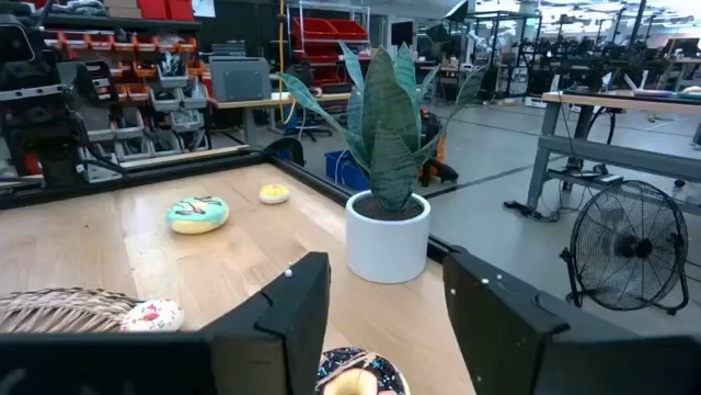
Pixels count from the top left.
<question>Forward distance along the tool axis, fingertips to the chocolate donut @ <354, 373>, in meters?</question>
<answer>Approximately 0.091 meters.</answer>
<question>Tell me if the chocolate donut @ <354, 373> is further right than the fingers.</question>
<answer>No.</answer>
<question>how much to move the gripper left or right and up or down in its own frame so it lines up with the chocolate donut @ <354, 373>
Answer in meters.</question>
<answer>Left by 0.010 meters, down by 0.140 meters.</answer>
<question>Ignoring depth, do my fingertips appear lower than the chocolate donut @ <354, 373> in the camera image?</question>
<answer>No.</answer>
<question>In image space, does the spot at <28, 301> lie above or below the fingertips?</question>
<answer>Below.</answer>
